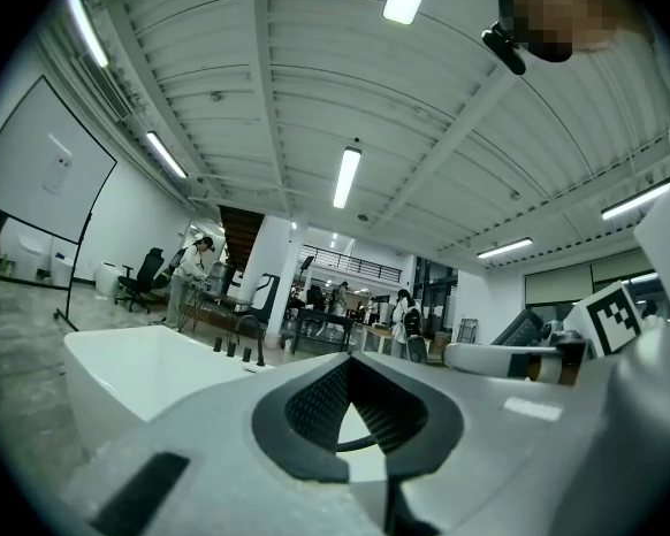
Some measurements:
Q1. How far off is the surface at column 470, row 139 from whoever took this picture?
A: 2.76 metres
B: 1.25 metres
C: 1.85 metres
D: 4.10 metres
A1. B: 1.25 metres

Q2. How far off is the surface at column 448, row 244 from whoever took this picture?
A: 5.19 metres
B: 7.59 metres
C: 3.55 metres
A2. C: 3.55 metres

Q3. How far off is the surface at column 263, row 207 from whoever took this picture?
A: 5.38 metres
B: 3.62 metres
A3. B: 3.62 metres

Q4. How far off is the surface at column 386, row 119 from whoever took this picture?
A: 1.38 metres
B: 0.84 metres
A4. A: 1.38 metres

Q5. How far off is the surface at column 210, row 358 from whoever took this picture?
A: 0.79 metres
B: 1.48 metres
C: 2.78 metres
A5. A: 0.79 metres

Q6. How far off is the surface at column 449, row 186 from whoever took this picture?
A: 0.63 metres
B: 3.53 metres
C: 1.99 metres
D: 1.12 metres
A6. C: 1.99 metres

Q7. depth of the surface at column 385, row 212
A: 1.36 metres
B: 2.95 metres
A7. B: 2.95 metres

